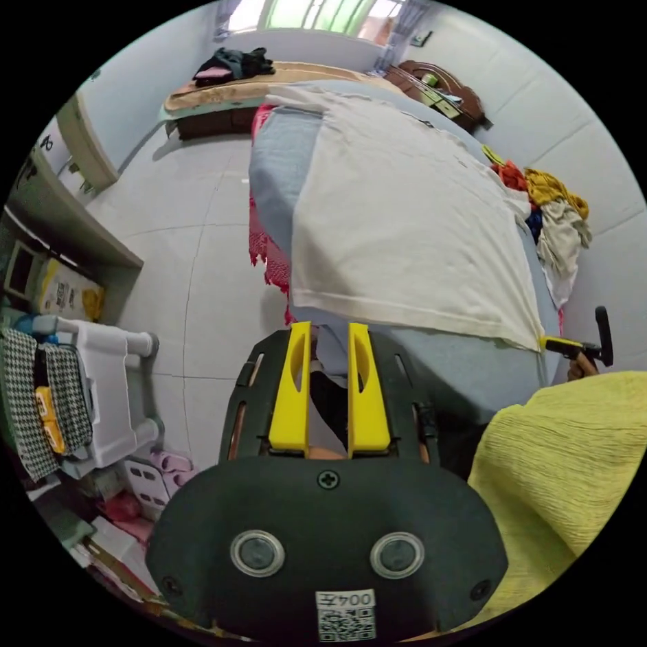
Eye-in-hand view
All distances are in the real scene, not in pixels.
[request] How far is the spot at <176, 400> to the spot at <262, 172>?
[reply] about 1396 millimeters
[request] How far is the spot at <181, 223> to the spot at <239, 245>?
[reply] about 579 millimeters
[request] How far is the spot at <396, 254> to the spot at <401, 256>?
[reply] about 10 millimeters
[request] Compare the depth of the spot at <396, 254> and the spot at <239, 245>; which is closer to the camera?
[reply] the spot at <396, 254>
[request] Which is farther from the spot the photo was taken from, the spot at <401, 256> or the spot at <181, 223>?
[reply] the spot at <181, 223>
